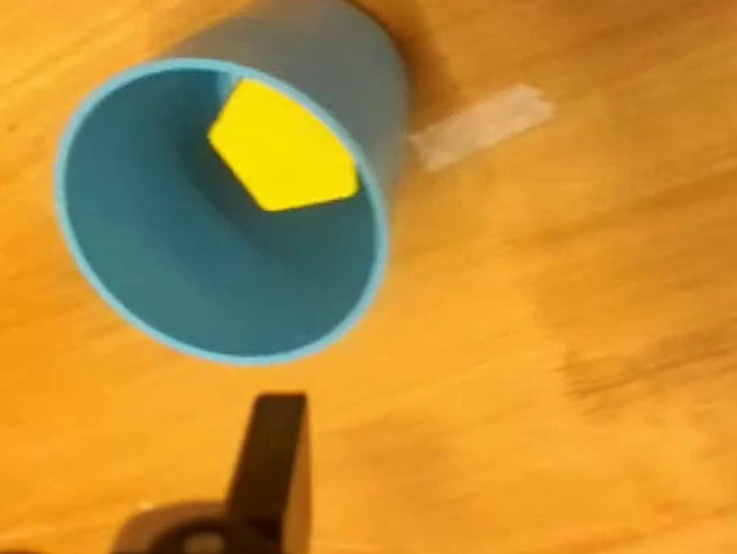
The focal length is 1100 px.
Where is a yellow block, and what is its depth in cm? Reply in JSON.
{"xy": [282, 152], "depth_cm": 28.9}
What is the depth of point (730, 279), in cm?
32.2
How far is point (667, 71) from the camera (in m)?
0.291
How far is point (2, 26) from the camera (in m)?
0.318
